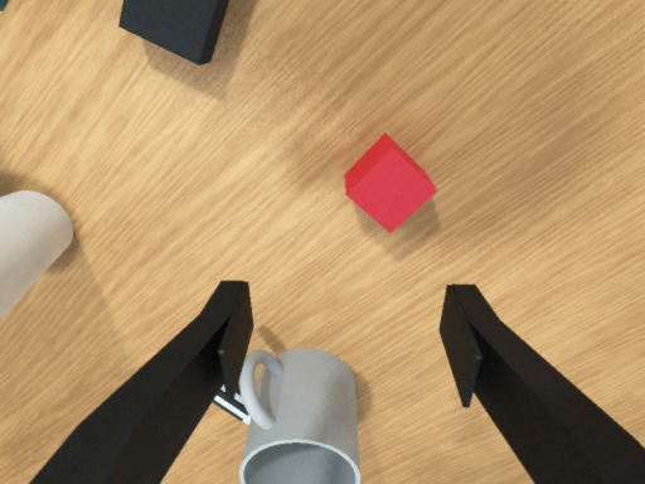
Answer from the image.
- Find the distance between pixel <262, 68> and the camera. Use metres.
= 0.229
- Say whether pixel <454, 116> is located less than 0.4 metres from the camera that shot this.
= Yes
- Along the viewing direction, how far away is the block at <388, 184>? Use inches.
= 8.7
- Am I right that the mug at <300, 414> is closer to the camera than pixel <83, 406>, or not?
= Yes
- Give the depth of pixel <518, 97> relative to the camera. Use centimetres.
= 23.2
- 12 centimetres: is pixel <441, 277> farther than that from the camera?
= Yes
